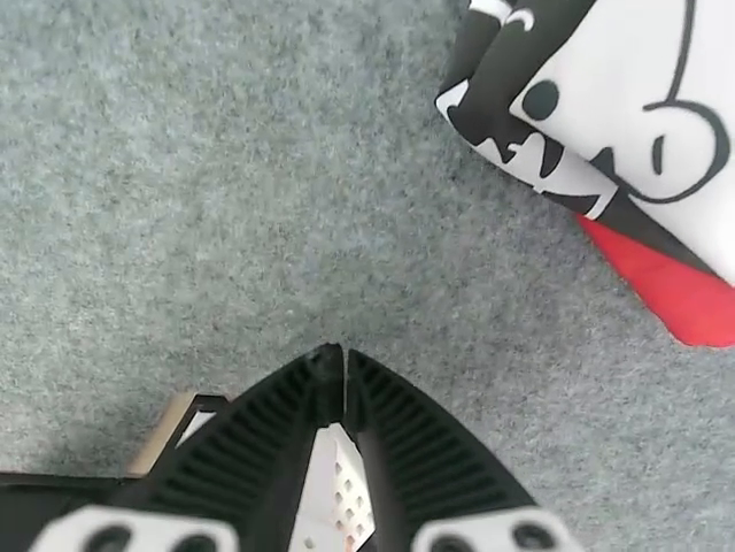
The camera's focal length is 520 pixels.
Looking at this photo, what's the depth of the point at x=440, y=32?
That's 18.0 cm.
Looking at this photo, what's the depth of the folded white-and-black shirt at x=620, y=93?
That's 13.4 cm.
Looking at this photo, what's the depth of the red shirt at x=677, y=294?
That's 18.8 cm.
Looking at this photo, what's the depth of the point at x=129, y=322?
That's 22.5 cm.
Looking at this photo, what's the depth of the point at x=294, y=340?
That's 22.7 cm.
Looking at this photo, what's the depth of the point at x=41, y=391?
That's 23.9 cm.
